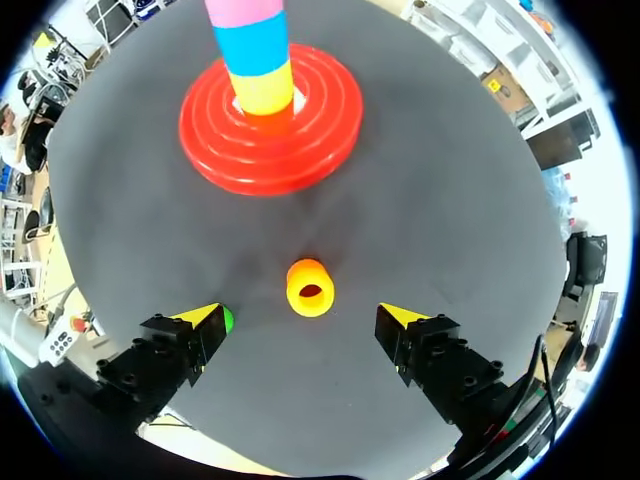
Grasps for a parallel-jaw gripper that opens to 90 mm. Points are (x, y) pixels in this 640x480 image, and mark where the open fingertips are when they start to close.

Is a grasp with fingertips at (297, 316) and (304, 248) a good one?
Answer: Yes

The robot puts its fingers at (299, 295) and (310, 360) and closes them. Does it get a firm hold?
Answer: No

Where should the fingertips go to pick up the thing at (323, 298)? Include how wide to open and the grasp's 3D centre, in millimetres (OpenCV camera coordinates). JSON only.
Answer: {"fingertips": [[275, 286], [344, 275]], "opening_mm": 47, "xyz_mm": [1, 33, 140]}

